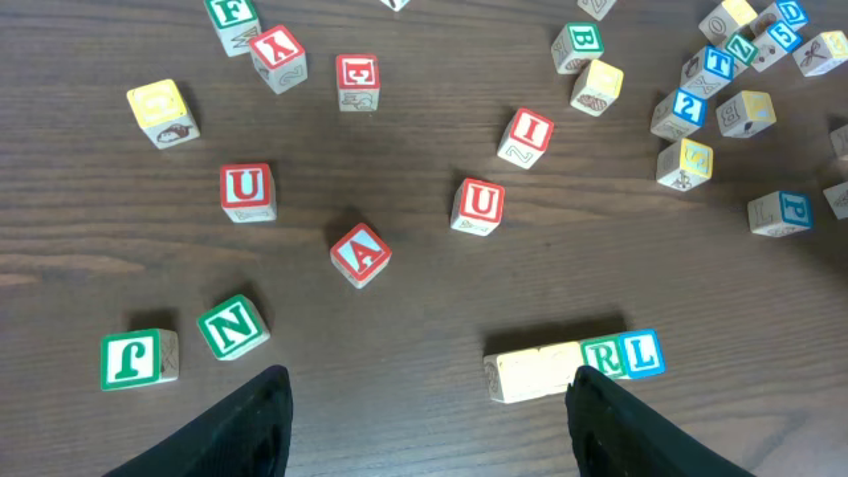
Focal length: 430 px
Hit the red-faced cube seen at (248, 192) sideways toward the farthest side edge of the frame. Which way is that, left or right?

right

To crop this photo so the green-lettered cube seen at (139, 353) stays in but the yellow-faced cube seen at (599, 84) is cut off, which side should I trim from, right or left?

right

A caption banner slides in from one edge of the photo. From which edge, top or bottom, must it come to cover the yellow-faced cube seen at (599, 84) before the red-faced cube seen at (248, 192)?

top

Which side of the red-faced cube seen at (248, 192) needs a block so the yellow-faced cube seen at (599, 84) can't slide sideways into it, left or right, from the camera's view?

right

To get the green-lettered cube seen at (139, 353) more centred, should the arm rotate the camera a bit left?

yes

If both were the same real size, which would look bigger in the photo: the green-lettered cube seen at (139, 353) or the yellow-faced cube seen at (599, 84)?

the green-lettered cube

